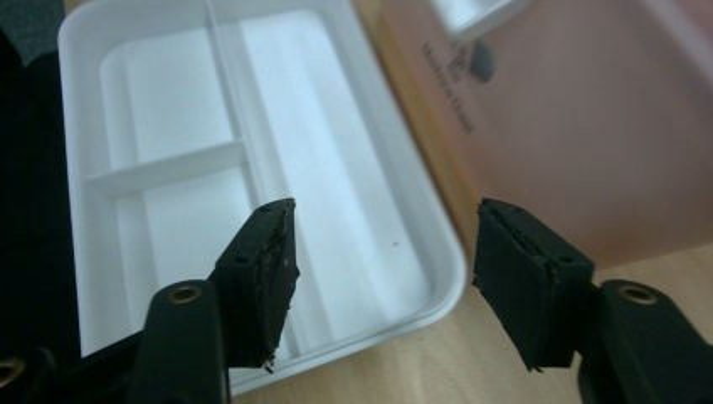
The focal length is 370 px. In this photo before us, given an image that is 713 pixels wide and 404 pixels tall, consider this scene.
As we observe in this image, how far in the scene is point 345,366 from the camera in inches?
6.66

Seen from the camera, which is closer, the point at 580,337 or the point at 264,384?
the point at 580,337

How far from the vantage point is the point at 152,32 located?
0.747 feet

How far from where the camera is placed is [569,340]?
0.07 meters

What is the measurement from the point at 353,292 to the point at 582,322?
12.1 centimetres

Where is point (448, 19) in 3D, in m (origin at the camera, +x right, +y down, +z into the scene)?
(0.030, -0.059, 0.118)

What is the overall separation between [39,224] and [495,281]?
228mm

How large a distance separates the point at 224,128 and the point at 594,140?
18.0 cm

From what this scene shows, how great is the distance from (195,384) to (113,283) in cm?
15.1

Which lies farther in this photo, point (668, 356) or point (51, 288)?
point (51, 288)

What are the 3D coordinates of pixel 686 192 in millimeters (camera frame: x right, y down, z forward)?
(93, -2, 102)

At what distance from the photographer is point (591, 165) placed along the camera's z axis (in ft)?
0.41

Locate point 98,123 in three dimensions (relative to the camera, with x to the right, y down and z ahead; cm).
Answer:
(-14.3, -4.3, 20.1)

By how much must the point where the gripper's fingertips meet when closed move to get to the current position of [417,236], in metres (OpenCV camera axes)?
(0.024, 0.012, 0.081)

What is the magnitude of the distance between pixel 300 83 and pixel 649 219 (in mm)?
185

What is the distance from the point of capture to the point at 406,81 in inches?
9.05

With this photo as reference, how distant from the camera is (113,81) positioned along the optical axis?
0.712 feet

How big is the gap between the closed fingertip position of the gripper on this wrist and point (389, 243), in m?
0.08

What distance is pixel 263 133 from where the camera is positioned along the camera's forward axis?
0.21 m

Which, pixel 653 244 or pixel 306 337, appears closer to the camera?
pixel 653 244

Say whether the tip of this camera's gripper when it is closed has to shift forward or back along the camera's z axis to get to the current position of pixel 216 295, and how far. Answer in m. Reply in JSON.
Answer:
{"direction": "back", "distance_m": 0.043}

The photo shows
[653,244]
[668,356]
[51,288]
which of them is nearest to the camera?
[668,356]

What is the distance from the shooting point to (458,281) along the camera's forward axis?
0.548 feet

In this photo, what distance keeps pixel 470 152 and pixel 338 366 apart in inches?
4.94

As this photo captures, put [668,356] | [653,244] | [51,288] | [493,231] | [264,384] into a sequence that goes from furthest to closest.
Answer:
[51,288] → [264,384] → [653,244] → [493,231] → [668,356]

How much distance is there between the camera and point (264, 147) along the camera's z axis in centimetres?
20.8

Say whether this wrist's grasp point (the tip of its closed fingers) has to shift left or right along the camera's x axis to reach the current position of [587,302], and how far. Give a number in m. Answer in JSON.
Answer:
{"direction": "right", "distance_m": 0.037}
